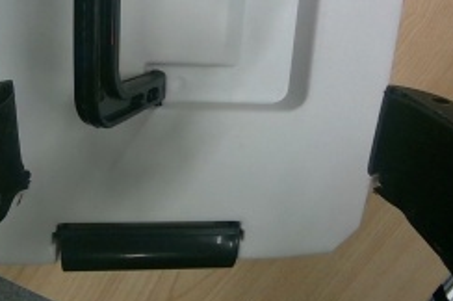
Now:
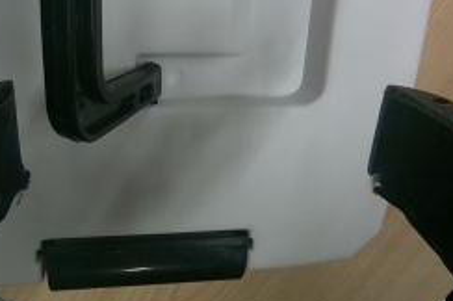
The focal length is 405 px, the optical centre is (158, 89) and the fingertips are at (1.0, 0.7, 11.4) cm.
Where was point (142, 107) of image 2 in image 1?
[149, 107]
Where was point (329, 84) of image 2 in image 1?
[311, 93]
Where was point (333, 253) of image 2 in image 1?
[316, 247]
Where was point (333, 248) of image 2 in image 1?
[316, 241]
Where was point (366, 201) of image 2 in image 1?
[346, 200]
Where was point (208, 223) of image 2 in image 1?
[204, 214]
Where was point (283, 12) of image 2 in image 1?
[270, 31]
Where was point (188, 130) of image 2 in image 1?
[187, 129]
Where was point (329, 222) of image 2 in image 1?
[312, 217]
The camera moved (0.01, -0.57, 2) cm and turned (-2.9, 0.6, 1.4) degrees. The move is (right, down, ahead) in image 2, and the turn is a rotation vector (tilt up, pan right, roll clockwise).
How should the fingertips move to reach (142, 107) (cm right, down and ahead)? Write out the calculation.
In image 1: (149, 107)
Lens distortion: small
Corrected for the turn = (149, 107) rotated by (2.9, -0.6, -1.4) degrees = (145, 87)
Shift in y = 87 − 107 = -20 px
Pixels from centre = 87 − 89 = -2 px
Depth = (focal length × move down − pixels from centre × move ahead) ÷ shift = (405 × (-0.57) − (-2) × 2) ÷ (-20) = (-230.85 − (-4)) ÷ (-20) = -226.85 ÷ (-20) = 11.3 cm
Right of the camera = (x − centre x) × depth ÷ focal length = (142 − 158) × 11.3 ÷ 405 = -0.4 cm
Down from the camera = (y − centre y) × depth ÷ focal length = (107 − 89) × 11.3 ÷ 405 = 0.5 cm
From the fingertips = (right, down, depth) − fingertips = (-0.4, 0.5, 11.3) − (1.0, 0.7, 11.4) = (-1.4, -0.2, -0.1) cm
Would the fingertips close on that exact spot? yes
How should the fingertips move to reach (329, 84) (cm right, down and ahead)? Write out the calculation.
In image 1: (311, 93)
Lens distortion: small
Corrected for the turn = (311, 93) rotated by (2.9, -0.6, -1.4) degrees = (306, 69)
Shift in x = 306 − 329 = -23 px
Pixels from centre = 306 − 158 = 148 px
Depth = (focal length × move right − pixels from centre × move ahead) ÷ shift = (405 × 0.01 − 148 × 2) ÷ (-23) = (4.05 − 296) ÷ (-23) = -291.95 ÷ (-23) = 12.7 cm
Right of the camera = (x − centre x) × depth ÷ focal length = (329 − 158) × 12.7 ÷ 405 = 5.4 cm
Down from the camera = (y − centre y) × depth ÷ focal length = (84 − 89) × 12.7 ÷ 405 = -0.2 cm
From the fingertips = (right, down, depth) − fingertips = (5.4, -0.2, 12.7) − (1.0, 0.7, 11.4) = (4.4, -0.9, 1.3) cm
Would the fingertips close on that exact spot? no
